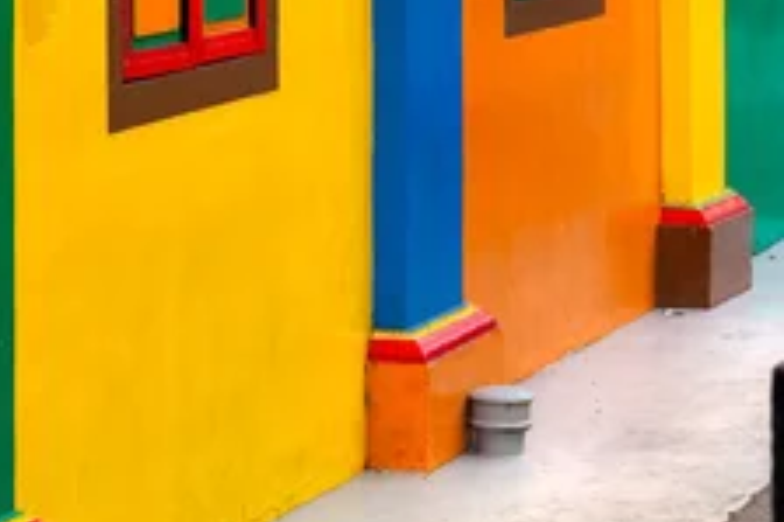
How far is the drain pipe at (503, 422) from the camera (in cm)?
946.9
